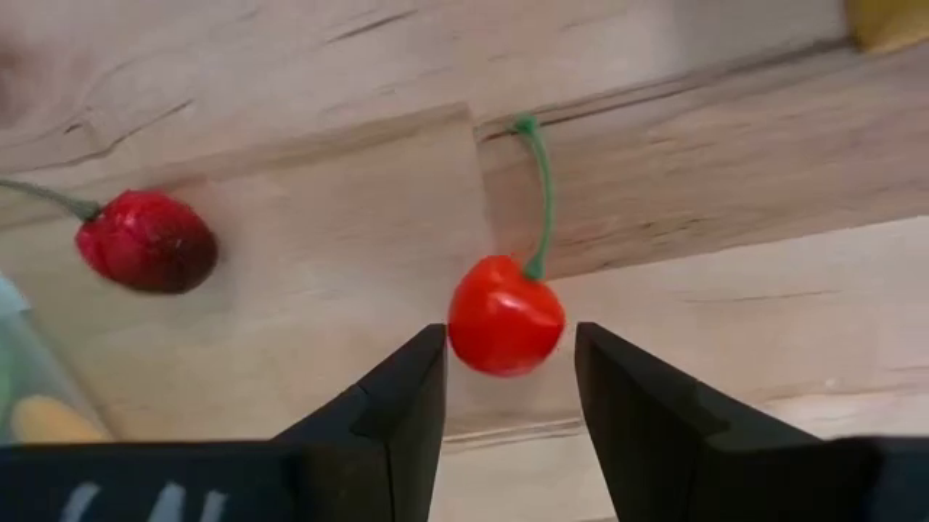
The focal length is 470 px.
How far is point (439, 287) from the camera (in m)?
0.11
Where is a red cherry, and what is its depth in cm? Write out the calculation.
Position in the image: (508, 312)
Opposite edges: (458, 287), (548, 356)
Size in pixels = sqrt((548 - 458)^2 + (356 - 287)^2) = 113 px
Actual size ≈ 2.5 cm
Depth = focal length * actual size / size in pixels = 470 * 2.5 / 113 = 10.4 cm
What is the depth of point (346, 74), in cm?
9.2
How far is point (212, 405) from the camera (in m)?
0.13
